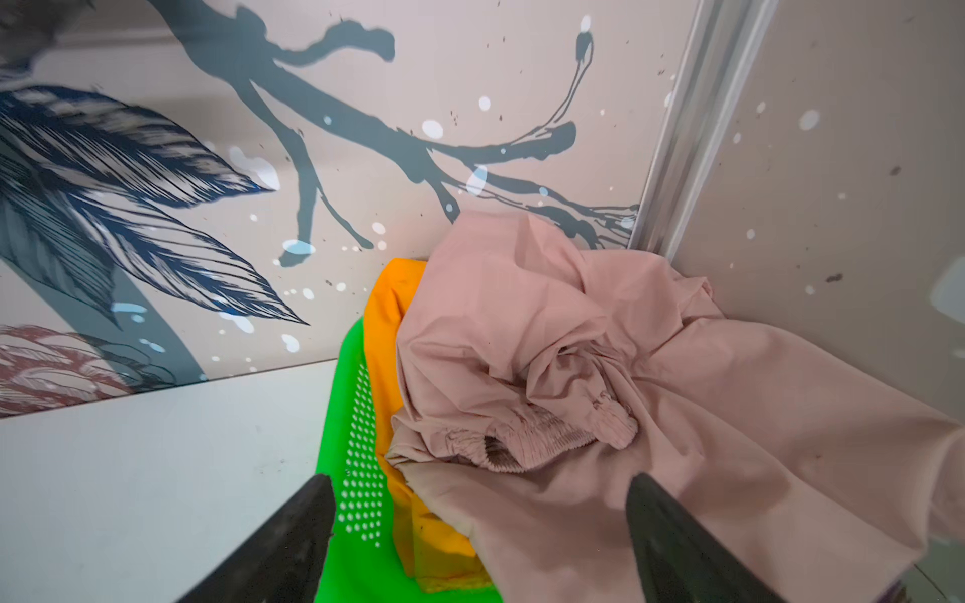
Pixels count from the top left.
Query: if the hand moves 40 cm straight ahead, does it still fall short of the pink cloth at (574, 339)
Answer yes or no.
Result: no
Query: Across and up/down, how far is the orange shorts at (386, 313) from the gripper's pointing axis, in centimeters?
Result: left: 9.0 cm / down: 7.6 cm
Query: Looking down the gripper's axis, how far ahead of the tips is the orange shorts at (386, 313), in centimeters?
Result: roughly 23.0 cm
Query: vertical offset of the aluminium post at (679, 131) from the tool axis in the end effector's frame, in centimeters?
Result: up: 7.3 cm
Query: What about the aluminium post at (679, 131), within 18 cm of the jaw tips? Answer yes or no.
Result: no
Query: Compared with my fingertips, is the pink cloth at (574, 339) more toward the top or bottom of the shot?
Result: top
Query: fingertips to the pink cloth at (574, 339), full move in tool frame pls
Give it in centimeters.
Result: right: 8.8 cm / down: 8.4 cm / forward: 19.5 cm
